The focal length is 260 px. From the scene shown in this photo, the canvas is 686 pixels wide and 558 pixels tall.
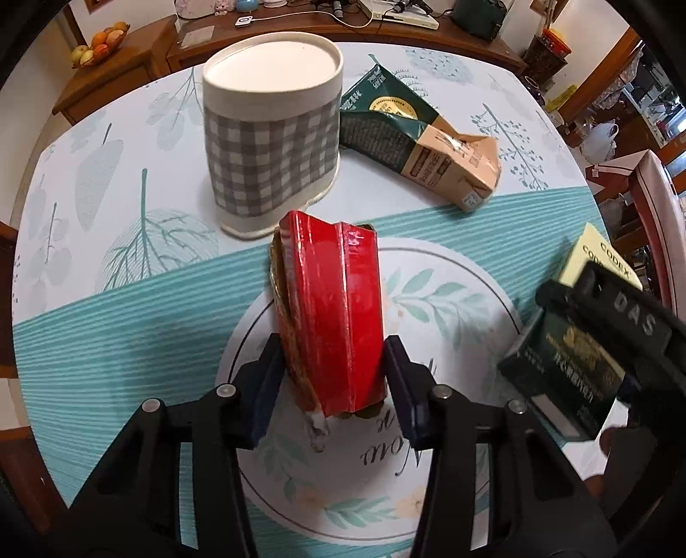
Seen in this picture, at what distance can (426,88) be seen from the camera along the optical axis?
7.20 inches

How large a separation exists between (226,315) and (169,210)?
0.075m

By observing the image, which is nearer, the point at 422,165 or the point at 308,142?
the point at 308,142

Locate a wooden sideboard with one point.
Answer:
(386, 25)

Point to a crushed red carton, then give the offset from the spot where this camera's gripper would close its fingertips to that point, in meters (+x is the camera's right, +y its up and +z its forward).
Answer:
(332, 309), offset (-0.001, 0.021, -0.036)

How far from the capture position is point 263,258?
132 mm

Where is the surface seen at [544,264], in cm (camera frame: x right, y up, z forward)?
(15.6, 0.6, 15.3)

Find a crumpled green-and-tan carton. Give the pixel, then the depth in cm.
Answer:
[420,137], 11.8 cm

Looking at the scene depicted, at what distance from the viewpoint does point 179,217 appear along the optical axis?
13.2 cm

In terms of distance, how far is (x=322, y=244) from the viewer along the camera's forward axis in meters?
0.099

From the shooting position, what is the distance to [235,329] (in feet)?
0.400

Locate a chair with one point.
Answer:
[660,206]

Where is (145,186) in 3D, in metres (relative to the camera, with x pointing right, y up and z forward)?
(-0.126, 0.057, 0.135)

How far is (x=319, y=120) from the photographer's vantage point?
3.51 inches

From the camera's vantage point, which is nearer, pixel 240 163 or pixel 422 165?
pixel 240 163

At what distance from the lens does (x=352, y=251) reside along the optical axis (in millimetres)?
103

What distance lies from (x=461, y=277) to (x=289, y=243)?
10.1 cm

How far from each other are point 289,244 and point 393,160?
0.088m

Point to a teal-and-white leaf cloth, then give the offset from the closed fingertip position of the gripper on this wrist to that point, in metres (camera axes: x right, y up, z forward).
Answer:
(128,300), offset (-0.119, 0.018, -0.013)

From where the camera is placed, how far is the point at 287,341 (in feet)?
0.334

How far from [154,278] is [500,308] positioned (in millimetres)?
204

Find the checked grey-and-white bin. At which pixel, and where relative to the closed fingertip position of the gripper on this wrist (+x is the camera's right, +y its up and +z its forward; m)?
(272, 145), offset (-0.023, 0.081, -0.043)

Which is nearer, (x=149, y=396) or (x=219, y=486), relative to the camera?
(x=219, y=486)
